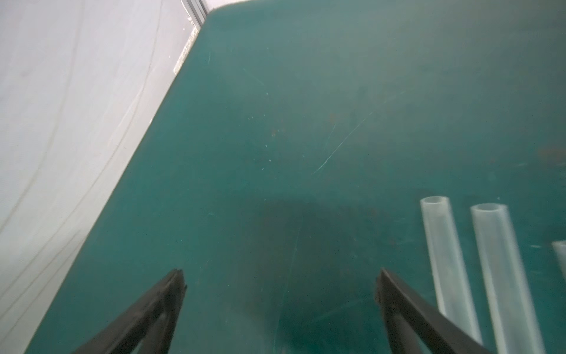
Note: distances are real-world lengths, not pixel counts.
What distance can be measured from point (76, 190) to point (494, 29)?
49.0 cm

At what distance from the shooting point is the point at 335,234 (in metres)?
0.15

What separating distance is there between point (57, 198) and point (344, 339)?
1.056ft

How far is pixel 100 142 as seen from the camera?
0.27 metres

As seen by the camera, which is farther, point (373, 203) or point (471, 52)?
point (471, 52)

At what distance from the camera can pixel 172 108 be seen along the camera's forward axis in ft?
0.92

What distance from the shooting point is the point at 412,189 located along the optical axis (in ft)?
0.49

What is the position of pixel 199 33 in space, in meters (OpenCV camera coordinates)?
(-0.148, -0.236, 0.357)

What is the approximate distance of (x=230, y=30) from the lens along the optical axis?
0.33 m

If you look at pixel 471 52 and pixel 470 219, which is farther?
pixel 471 52

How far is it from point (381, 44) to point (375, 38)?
0.60 inches

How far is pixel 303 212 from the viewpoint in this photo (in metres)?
0.16

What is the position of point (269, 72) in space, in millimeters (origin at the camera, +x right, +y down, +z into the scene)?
(-15, -122, 256)

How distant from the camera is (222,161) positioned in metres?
0.21

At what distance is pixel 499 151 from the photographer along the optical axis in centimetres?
14.6

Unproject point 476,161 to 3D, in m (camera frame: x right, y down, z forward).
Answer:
(0.146, -0.008, 0.147)

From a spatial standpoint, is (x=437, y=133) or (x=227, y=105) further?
(x=227, y=105)

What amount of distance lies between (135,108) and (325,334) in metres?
0.37

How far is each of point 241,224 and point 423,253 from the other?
0.14 metres

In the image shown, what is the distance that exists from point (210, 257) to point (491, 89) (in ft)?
0.90

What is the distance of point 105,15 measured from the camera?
270 millimetres

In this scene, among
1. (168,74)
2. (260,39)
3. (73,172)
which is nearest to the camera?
(73,172)

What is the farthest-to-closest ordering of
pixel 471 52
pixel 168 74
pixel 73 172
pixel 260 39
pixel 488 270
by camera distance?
pixel 168 74 > pixel 260 39 > pixel 73 172 > pixel 471 52 > pixel 488 270
